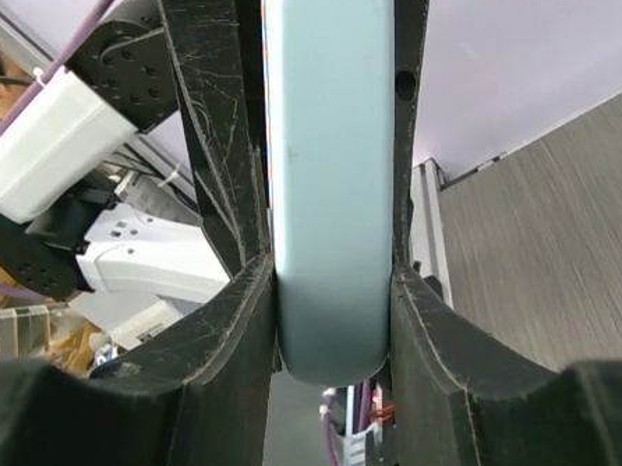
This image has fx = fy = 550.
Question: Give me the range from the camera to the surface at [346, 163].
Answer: The depth is 12.0 cm.

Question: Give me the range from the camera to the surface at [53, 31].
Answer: The depth is 64.7 cm.

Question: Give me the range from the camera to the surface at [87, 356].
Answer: The depth is 295.2 cm.

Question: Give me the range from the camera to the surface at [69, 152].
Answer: The depth is 35.8 cm.

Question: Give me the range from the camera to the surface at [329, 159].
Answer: The depth is 12.0 cm.

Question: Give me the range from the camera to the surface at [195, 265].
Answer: The depth is 43.4 cm.

